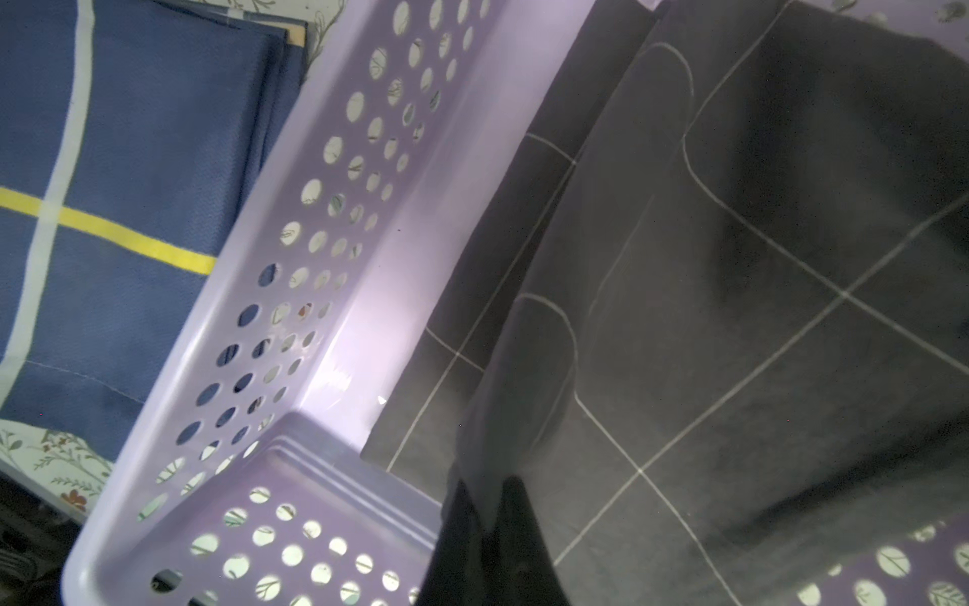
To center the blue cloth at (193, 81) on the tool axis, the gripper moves 141 mm left and 104 mm up.
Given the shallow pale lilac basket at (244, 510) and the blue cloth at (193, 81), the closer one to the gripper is the shallow pale lilac basket.
